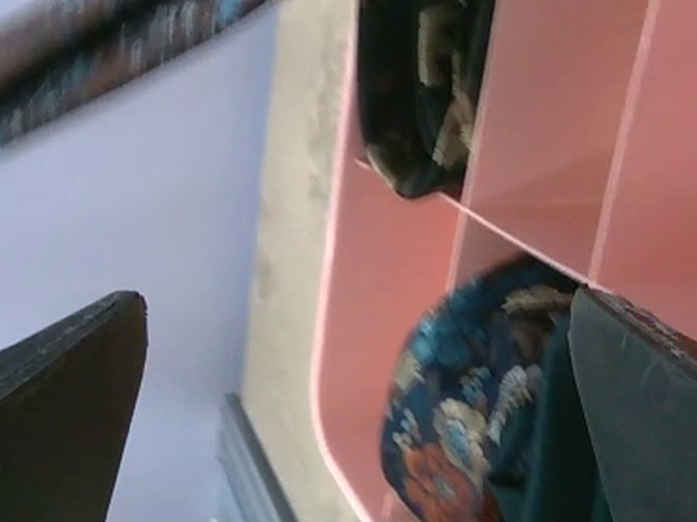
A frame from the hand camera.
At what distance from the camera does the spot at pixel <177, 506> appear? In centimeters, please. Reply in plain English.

The distance from the camera to the spot at pixel <177, 506> is 79.6 cm.

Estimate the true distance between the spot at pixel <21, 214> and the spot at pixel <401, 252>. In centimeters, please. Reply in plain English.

distance from the spot at pixel <21, 214> to the spot at pixel <401, 252> is roughly 43.7 cm

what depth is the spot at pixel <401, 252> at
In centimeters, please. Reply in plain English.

Along the camera's viewing axis, the spot at pixel <401, 252> is 28.9 cm out.

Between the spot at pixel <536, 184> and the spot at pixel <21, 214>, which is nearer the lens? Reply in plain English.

Of the spot at pixel <21, 214> and the spot at pixel <536, 184>, the lower depth value goes to the spot at pixel <536, 184>.

